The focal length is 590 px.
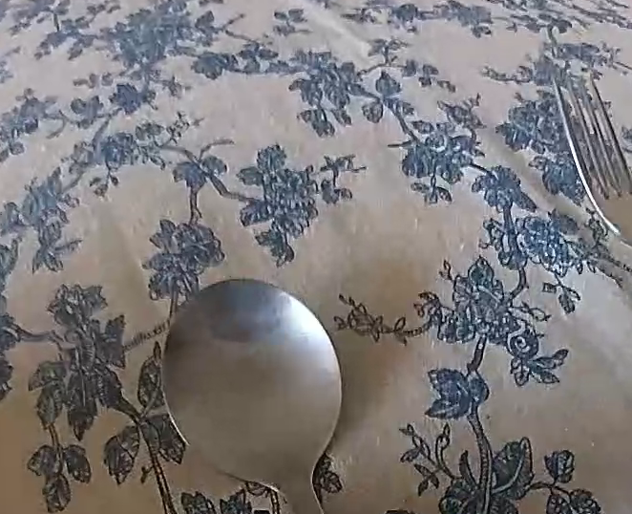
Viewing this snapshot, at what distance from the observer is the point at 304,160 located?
0.678ft

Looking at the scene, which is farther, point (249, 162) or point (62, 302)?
point (249, 162)

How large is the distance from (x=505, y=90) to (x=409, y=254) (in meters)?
0.114

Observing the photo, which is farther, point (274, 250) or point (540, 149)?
point (540, 149)

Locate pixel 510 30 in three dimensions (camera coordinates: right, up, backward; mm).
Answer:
(100, 125, -286)

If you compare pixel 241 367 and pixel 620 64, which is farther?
pixel 620 64

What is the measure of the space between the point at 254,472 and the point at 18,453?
0.065 metres

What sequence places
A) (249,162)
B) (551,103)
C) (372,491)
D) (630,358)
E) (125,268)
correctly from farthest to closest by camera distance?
(551,103) → (249,162) → (125,268) → (630,358) → (372,491)

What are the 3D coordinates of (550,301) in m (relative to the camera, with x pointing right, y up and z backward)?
(0.069, -0.011, -0.163)

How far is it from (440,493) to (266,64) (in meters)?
0.200

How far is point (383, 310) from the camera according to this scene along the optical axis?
0.530 ft

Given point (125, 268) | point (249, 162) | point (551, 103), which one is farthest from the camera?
point (551, 103)

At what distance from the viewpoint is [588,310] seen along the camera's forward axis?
0.529 feet

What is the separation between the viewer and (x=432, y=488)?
4.98 inches

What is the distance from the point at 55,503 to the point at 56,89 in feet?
0.664

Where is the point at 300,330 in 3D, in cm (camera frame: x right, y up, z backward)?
(-0.4, -1.8, -14.1)

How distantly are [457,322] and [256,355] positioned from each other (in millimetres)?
58

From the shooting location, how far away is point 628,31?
12.03 inches

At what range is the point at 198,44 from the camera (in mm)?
276

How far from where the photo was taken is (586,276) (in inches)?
6.64

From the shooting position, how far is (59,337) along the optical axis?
158 mm

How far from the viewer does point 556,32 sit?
0.291 m

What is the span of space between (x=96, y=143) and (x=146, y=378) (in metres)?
0.116
